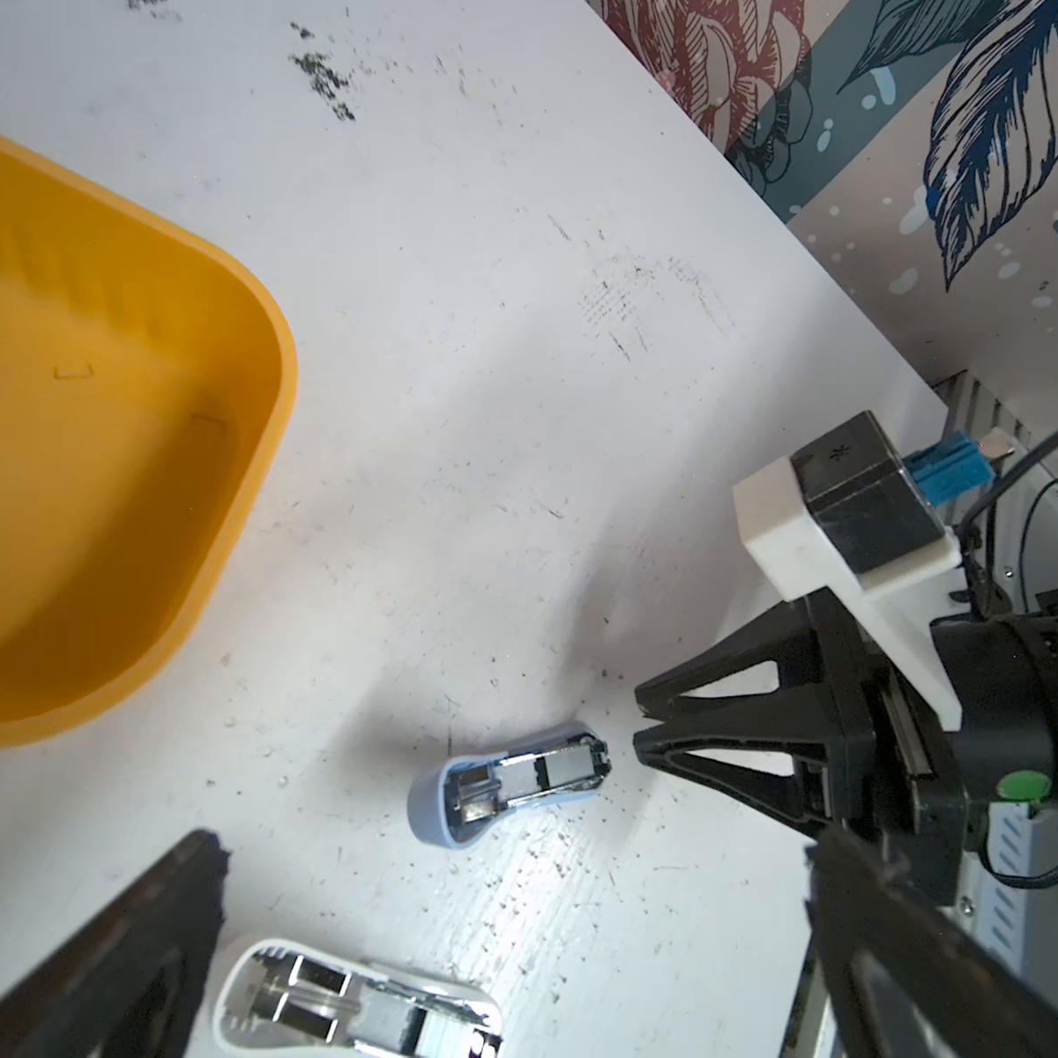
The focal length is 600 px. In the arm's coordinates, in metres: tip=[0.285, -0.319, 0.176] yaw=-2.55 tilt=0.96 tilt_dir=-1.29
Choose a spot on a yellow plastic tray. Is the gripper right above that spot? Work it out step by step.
Yellow plastic tray: pixel (69, 416)
Where the gripper would land: (343, 831)
Error right in the picture ~ -0.121 m
Error up in the picture ~ 0.139 m
Picture right, in the arm's axes = (cos(yaw), sin(yaw)) = (cos(-2.55), sin(-2.55)) = (-0.830, -0.558)
Picture up, in the arm's axes = (-sin(yaw), cos(yaw)) = (0.558, -0.830)
Move = error right * picture right + error up * picture up = -0.121 * (-0.830, -0.558) + 0.139 * (0.558, -0.830) = (0.178, -0.048) m
New position = tip + move = (0.285, -0.319) + (0.178, -0.048) = (0.463, -0.367) m
Length of the move = sqrt(0.178**2 + (-0.048)**2) = 0.184 m
Lined up (within 0.02 m)? 0.184 >= 0.02, so no
